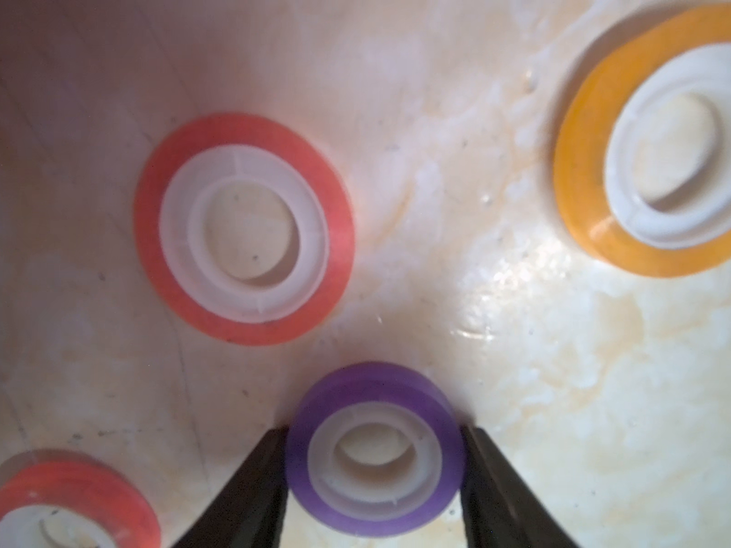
Operator: How far is the surface at <553, 39> from where the picture was taken in cm? Digits only.
Robot: 6.7
Operator: Taking 20 centimeters as the threshold, is the white core at <323, 457> beyond it from the camera? (yes/no)
Robot: No
Operator: the camera and the surface at <488, 410> less than 4.3 centimeters apart? (yes/no)
Robot: No
Operator: Can you tell how far the surface at <648, 197> is from the camera in cm? Digits only.
Robot: 7.6
Operator: Estimate, in the real 3D scene, the distance from the white core at <323, 457> to the surface at <648, 197>. In cm, please. Digits only.
Robot: 10.7
